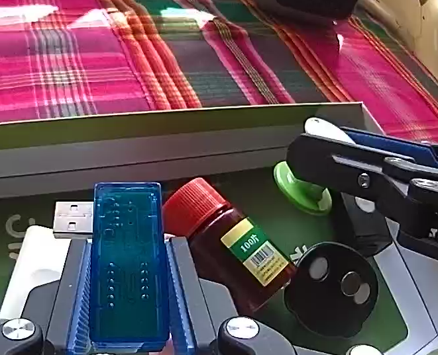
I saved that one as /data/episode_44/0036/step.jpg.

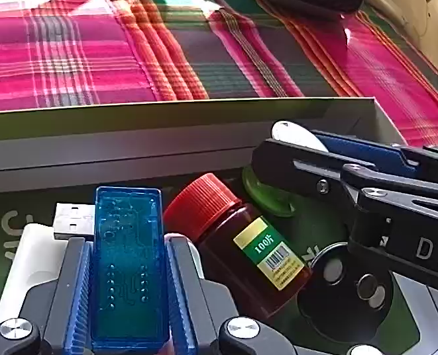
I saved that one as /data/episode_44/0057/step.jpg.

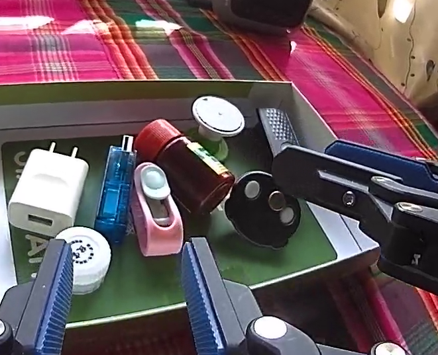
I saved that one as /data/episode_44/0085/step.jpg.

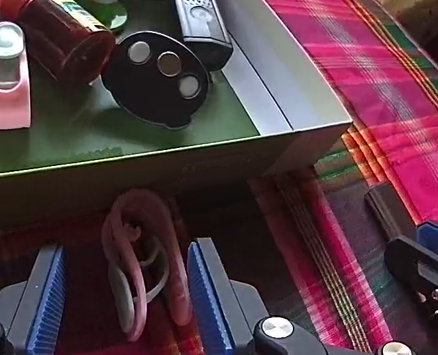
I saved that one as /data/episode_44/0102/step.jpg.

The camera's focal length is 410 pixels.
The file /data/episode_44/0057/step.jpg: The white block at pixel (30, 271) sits 117 mm from the camera.
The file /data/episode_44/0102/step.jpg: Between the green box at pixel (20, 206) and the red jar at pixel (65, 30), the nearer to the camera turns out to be the green box.
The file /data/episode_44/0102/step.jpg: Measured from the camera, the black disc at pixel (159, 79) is 170 mm away.
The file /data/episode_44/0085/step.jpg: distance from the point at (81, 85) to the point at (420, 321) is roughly 269 mm
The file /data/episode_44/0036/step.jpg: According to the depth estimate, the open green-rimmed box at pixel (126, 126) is 173 mm from the camera.
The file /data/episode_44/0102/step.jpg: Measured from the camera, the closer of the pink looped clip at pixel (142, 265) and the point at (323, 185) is the pink looped clip at pixel (142, 265).
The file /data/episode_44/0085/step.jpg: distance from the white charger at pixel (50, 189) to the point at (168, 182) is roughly 66 mm
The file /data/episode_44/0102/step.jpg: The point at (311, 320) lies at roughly 159 mm from the camera.
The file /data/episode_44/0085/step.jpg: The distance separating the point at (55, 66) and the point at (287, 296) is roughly 231 mm.
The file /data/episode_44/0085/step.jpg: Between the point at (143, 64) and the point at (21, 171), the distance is 157 mm.
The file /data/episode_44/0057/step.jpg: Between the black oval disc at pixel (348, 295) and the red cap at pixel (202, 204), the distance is 74 mm.
